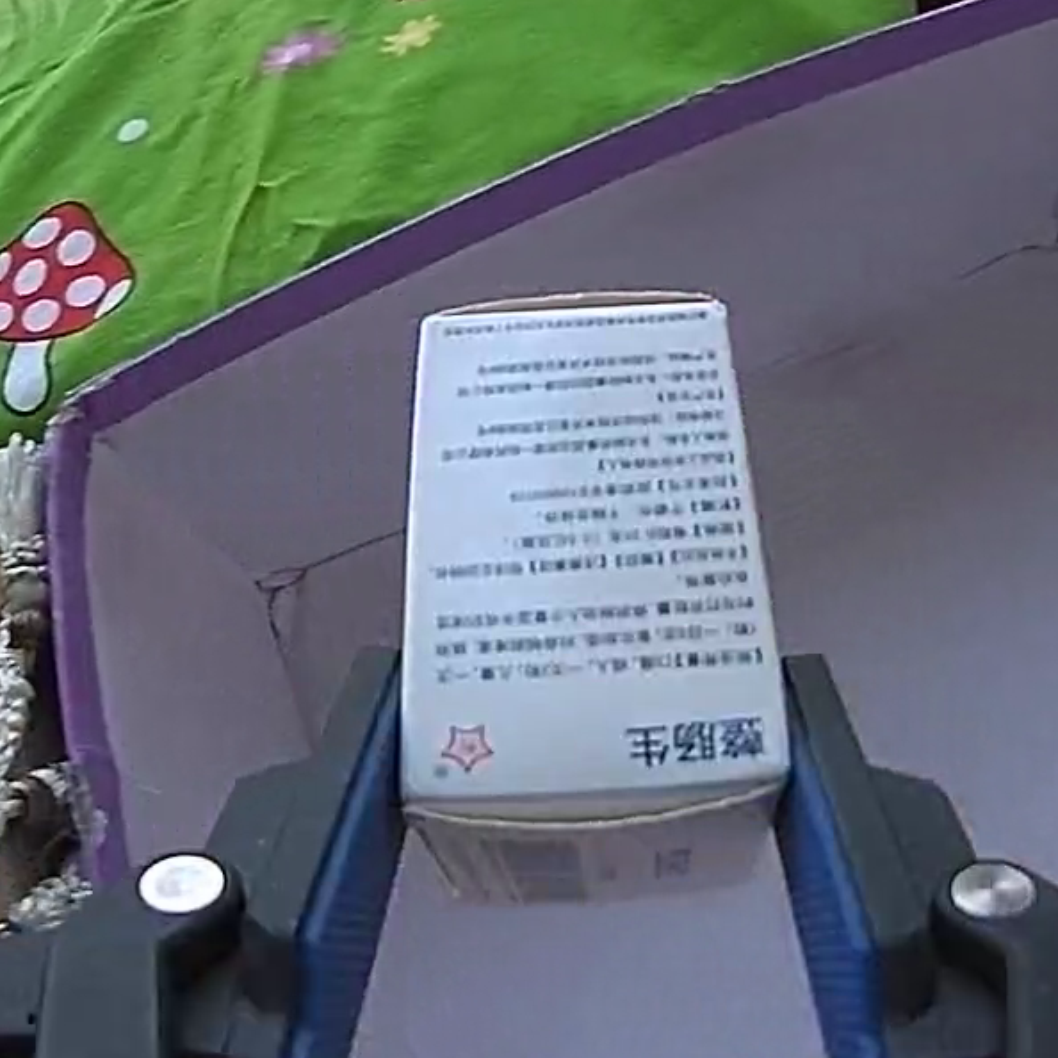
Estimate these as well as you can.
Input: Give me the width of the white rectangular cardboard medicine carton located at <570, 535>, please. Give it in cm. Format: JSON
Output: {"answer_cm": 3.9}
